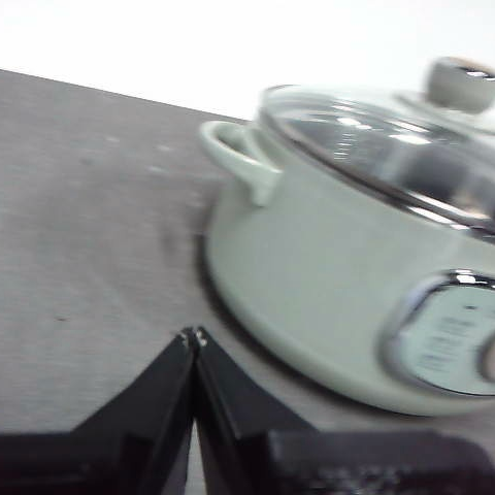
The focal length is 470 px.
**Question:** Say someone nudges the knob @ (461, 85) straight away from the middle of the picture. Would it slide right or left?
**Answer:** right

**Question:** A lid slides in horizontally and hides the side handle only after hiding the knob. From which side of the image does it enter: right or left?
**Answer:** right

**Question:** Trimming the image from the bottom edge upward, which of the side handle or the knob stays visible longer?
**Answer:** the knob

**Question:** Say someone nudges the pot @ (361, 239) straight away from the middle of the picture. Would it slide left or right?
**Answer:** right

